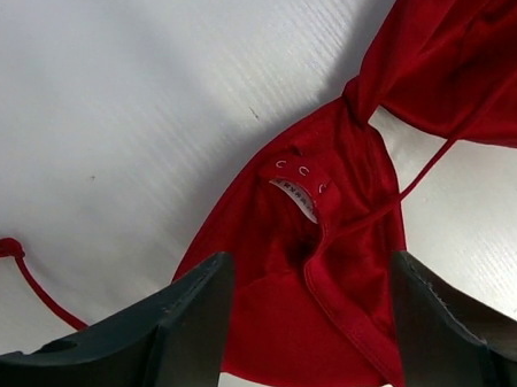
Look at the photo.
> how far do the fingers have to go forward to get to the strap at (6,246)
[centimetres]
3.7
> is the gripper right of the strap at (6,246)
yes
